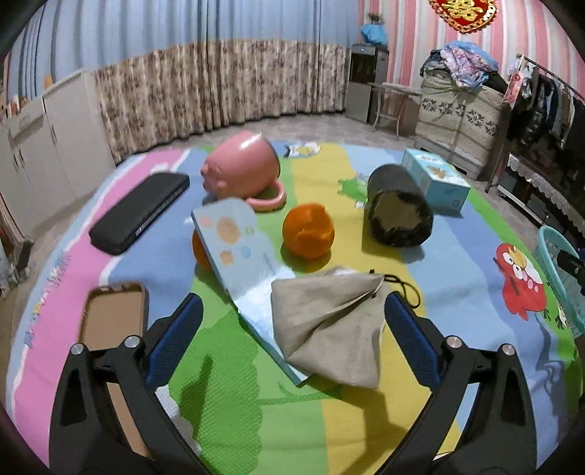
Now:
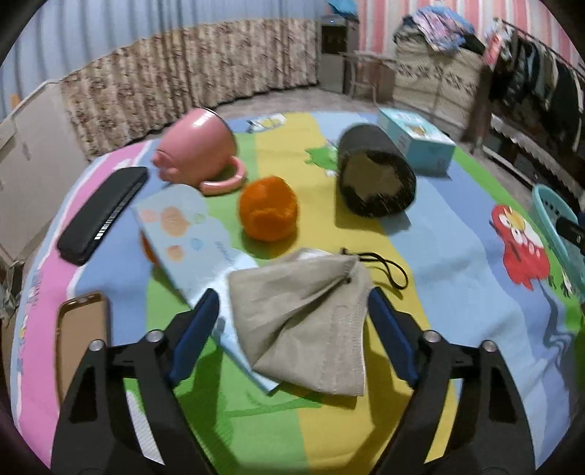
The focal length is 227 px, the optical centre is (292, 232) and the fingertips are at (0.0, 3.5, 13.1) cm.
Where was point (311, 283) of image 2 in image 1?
[344, 294]
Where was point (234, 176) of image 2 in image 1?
[276, 197]
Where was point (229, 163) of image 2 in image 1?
[271, 184]
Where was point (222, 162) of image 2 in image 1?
[266, 183]
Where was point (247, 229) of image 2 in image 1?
[290, 245]
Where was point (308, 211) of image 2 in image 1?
[339, 236]
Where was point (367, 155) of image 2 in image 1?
[396, 194]
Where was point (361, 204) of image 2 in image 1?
[385, 235]
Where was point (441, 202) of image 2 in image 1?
[452, 238]
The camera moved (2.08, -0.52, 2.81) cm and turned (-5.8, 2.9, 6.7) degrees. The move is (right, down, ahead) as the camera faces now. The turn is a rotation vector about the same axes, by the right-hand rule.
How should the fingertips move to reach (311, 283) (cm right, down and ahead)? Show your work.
In image 1: (344, 294)
Lens distortion: too large to triangulate
Depth ~ 11.7 cm
Right of the camera = (x - centre x) * depth / focal length = (311 - 292) * 11.7 / 227 = 1.0 cm
Down from the camera = (y - centre y) * depth / focal length = (283 - 232) * 11.7 / 227 = 2.6 cm
From the fingertips = (right, down, depth) - fingertips = (1.0, 2.6, 11.7) - (0.0, 3.5, 13.1) = (1.0, -0.9, -1.4) cm
Is that point where the fingertips would close? maybe
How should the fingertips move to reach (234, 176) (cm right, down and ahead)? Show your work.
In image 1: (276, 197)
Lens distortion: too large to triangulate
Depth ~ 22.1 cm
Right of the camera ~ -5.8 cm
Down from the camera ~ -5.7 cm
From the fingertips = (right, down, depth) - fingertips = (-5.8, -5.7, 22.1) - (0.0, 3.5, 13.1) = (-5.8, -9.2, 9.0) cm
Is that point where the fingertips would close? no
